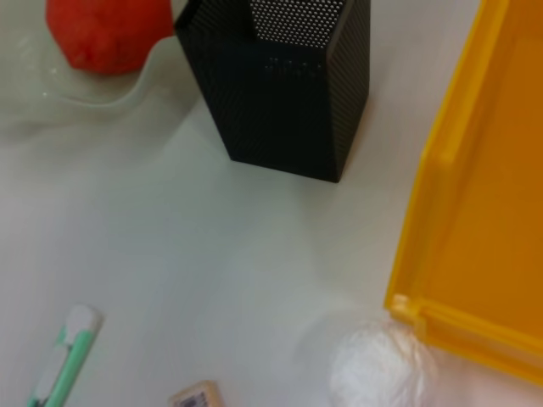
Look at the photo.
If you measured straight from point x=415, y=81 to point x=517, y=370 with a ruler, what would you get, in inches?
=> 7.4
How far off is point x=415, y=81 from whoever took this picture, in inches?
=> 13.0
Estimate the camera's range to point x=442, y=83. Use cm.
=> 32.6
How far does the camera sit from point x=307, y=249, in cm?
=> 28.8
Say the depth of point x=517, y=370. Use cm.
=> 21.5
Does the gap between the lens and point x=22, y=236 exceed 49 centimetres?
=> Nope
